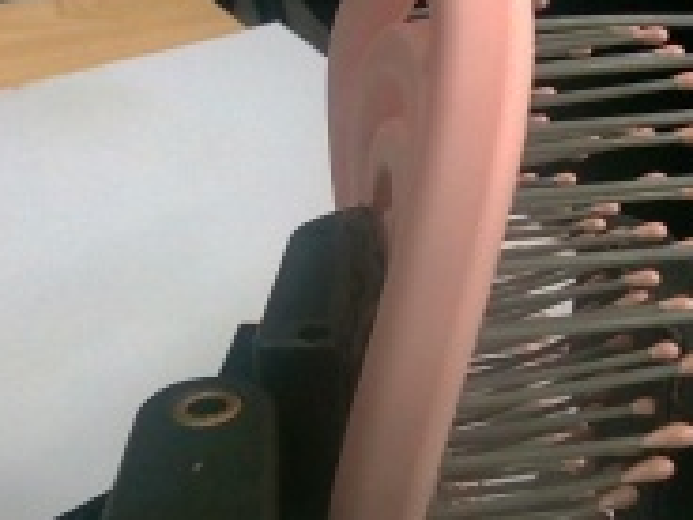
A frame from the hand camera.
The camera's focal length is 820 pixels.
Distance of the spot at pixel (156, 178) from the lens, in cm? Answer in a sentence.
The estimated depth of the spot at pixel (156, 178) from the camera is 41.5 centimeters.

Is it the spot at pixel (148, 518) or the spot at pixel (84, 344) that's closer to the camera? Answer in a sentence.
Of the spot at pixel (148, 518) and the spot at pixel (84, 344), the lower depth value goes to the spot at pixel (148, 518).

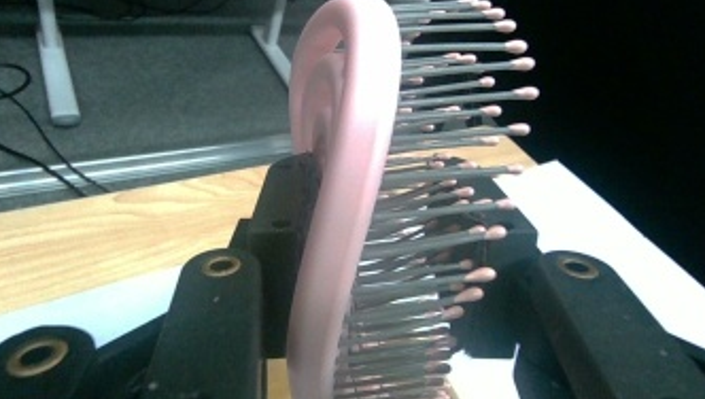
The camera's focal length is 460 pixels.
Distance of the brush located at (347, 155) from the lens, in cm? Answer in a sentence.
The estimated depth of the brush located at (347, 155) from the camera is 6.4 centimeters.

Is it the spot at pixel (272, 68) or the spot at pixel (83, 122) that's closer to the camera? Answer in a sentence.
Of the spot at pixel (272, 68) and the spot at pixel (83, 122), the lower depth value goes to the spot at pixel (83, 122).

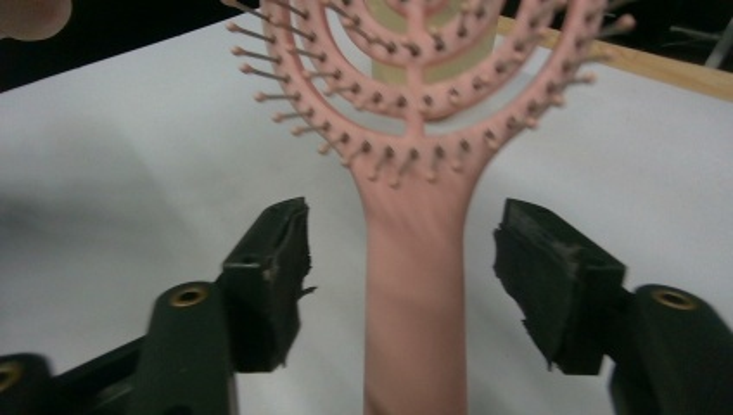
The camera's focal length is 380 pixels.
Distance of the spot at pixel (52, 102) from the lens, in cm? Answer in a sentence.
The estimated depth of the spot at pixel (52, 102) from the camera is 39.0 centimeters.

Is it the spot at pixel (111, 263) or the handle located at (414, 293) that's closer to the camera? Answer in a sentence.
Of the spot at pixel (111, 263) and the handle located at (414, 293), the lower depth value goes to the handle located at (414, 293).

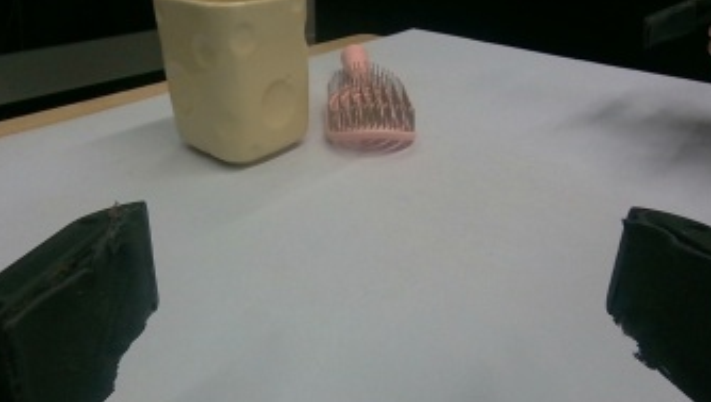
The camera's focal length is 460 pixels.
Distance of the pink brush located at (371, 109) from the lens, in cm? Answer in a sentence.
The estimated depth of the pink brush located at (371, 109) from the camera is 35.7 centimeters.

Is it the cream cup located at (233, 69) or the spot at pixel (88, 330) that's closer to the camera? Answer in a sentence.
Of the cream cup located at (233, 69) and the spot at pixel (88, 330), the lower depth value goes to the spot at pixel (88, 330).

